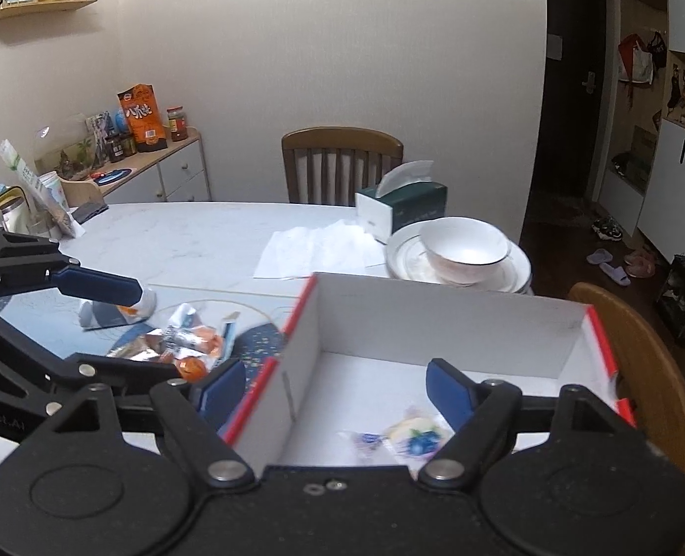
* **distance camera to the red box near <445, 307>:** 34.0 centimeters.
* **closer one (the dark doorway near <573, 90>, the sideboard near <168, 174>):** The sideboard.
* **the plain pale wall near <326, 40> camera distance:** 106.8 centimeters.
* **the spot at <162, 349> camera depth:** 40.8 centimeters.
* **camera distance difference the spot at <563, 137> vs the spot at <528, 11>:** 153.9 centimeters.
* **the wooden chair near <342, 164> camera range:** 131.4 centimeters.
* **less depth (the spot at <143, 42> vs the wrapped snack near <412, 435>):** The wrapped snack near <412, 435>.
